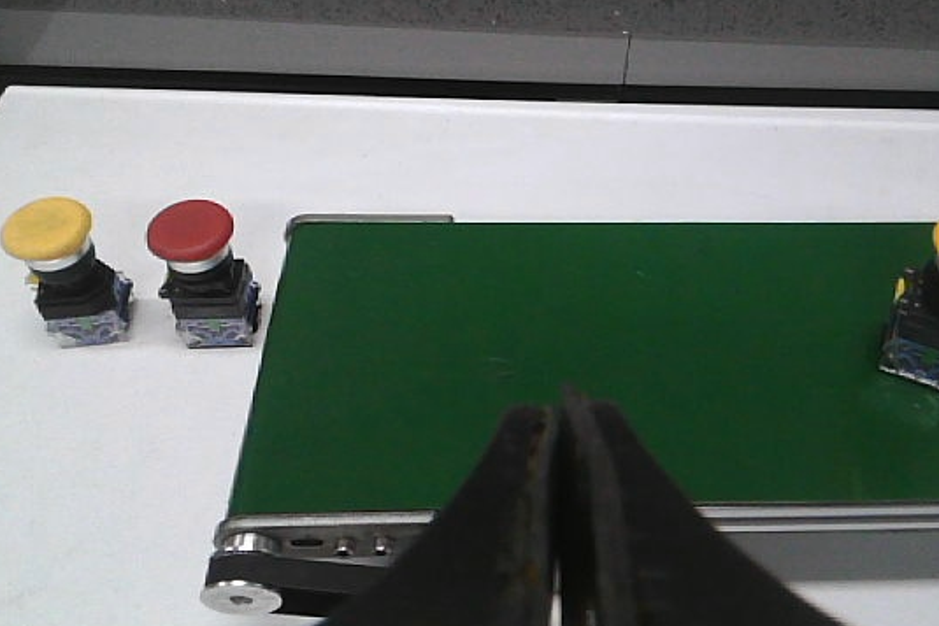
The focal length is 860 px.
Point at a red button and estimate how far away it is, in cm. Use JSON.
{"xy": [188, 232], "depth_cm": 39.8}
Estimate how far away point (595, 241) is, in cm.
41.4
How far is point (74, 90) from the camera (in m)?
0.576
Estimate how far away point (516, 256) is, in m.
0.405
